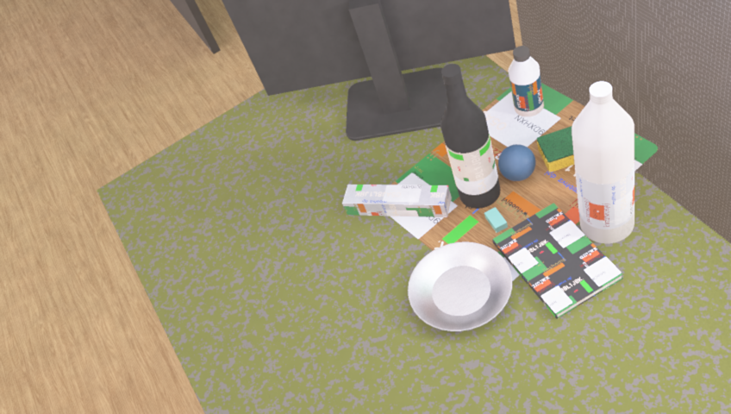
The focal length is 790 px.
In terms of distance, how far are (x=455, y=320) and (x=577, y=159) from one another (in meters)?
0.321

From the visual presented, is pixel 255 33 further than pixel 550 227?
Yes

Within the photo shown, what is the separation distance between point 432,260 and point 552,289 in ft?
0.689

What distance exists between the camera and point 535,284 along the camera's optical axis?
4.206ft

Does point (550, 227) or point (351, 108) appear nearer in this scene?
point (550, 227)

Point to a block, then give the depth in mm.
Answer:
(496, 220), 1380 mm

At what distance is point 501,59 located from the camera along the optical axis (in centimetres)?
278.0

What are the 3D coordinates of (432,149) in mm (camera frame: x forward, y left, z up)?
(1544, -131, 112)

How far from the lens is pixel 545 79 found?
2163 mm

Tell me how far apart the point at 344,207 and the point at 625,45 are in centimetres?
74.9

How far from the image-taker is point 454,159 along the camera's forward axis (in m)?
1.337

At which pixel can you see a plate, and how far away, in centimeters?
(459, 286), 132.7 centimeters

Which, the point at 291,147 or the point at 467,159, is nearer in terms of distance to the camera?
the point at 467,159

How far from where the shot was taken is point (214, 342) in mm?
1393

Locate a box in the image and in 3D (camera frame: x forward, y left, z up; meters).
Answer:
[397, 200], at (1.436, -0.059, 0.012)

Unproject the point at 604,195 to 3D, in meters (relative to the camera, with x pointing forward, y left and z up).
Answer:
(1.213, -0.368, 0.018)

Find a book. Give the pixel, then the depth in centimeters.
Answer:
(557,260), 129.9 centimeters

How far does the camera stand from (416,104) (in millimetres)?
1619

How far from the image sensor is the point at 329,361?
1.307m

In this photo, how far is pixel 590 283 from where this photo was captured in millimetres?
1257

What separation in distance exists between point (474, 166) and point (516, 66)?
0.792ft
